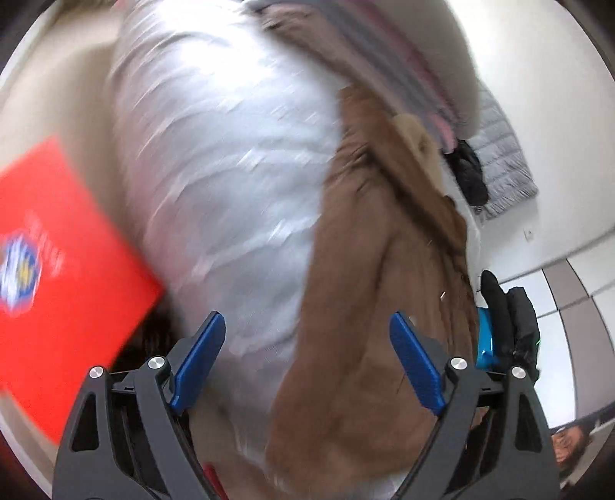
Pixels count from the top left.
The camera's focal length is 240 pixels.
How far is point (461, 109) from where the picture was taken, in centimeters?
Point (461, 109) is at a depth of 58.4 centimeters.
How far is point (392, 250) from where the picture was taken, in centimeters?
Point (392, 250) is at a depth of 28.4 centimeters.
How far is point (437, 77) from where the picture was taken, in centimeters?
Point (437, 77) is at a depth of 48.9 centimeters.
How far is point (143, 280) from where the picture was taken, in centimeters?
Point (143, 280) is at a depth of 23.7 centimeters.
How far is point (414, 355) from where the picture was taken, in centimeters?
Point (414, 355) is at a depth of 8.6 centimeters.
